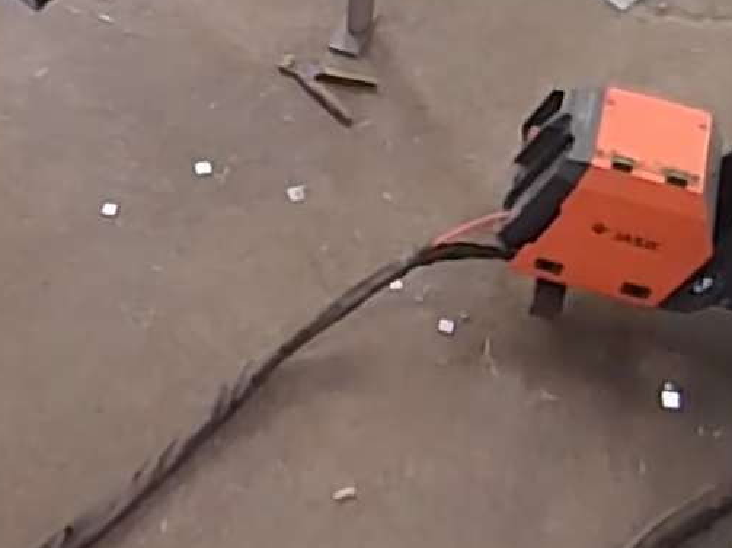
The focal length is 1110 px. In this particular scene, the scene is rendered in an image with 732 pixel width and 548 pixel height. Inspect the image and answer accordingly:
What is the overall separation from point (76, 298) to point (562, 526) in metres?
0.79

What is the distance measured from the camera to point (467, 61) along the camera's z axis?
1970mm

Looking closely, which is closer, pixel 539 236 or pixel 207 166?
pixel 539 236

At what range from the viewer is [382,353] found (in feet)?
5.62

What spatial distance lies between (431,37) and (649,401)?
2.439 feet

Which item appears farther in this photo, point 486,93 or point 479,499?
point 486,93

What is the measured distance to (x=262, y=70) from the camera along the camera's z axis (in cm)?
193.8

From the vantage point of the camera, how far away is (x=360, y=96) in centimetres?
192.4

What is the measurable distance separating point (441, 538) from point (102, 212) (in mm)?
741

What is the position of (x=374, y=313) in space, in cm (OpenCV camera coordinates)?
(1.2, 6.0, 173.8)

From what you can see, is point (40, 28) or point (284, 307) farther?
point (40, 28)

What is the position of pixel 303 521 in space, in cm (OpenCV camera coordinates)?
(-9.0, 35.1, 159.9)

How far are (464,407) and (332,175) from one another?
0.45m

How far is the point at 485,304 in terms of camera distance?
1.78 m

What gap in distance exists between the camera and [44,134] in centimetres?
186.3

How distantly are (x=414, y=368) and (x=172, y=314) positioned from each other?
0.38m

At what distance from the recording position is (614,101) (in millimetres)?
1557

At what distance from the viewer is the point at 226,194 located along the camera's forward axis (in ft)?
6.00

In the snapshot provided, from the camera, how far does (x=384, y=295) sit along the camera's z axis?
175.6cm

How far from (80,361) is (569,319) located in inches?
29.30

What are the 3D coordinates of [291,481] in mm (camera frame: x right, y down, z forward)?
(-109, 301, 1627)
